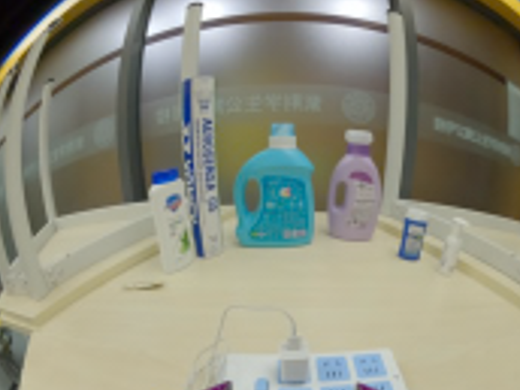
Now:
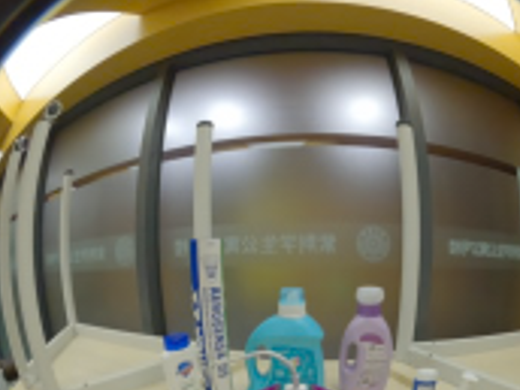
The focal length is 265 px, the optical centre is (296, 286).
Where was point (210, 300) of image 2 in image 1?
[201, 131]
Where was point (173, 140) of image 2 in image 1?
[158, 27]
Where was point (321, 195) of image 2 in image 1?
[309, 61]
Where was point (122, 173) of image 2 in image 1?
[104, 66]
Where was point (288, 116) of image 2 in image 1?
[276, 0]
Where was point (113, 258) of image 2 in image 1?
[92, 143]
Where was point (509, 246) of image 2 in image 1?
[494, 139]
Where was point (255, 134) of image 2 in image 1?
[242, 13]
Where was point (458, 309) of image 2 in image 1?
[441, 182]
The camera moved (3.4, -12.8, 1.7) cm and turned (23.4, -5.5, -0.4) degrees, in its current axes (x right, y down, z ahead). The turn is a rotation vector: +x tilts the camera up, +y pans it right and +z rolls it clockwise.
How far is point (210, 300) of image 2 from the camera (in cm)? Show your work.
Same point in image 1: (201, 131)
Lens distortion: too large to triangulate
Depth ≈ 49.3 cm
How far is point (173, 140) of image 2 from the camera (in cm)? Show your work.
Same point in image 1: (158, 27)
Lens distortion: too large to triangulate
Depth ≈ 83.4 cm
